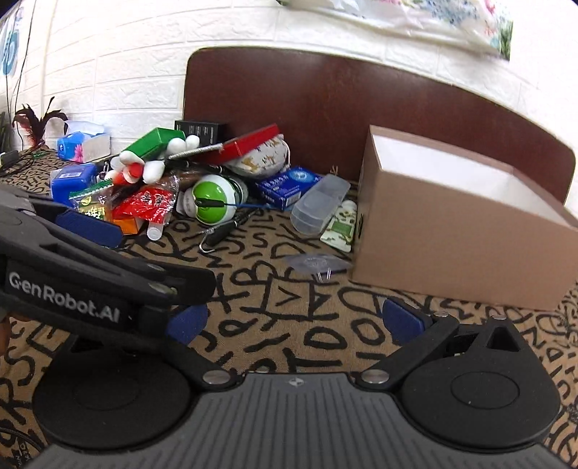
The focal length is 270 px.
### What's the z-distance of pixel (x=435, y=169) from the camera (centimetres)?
42.8

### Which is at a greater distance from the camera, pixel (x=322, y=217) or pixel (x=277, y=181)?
pixel (x=277, y=181)

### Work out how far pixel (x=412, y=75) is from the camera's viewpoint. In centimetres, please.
37.4

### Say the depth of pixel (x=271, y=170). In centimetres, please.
36.7

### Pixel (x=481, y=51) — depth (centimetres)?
31.9

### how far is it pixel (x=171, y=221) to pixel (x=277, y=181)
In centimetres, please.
16.9

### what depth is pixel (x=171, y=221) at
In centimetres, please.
30.9

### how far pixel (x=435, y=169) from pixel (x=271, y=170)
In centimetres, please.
29.2

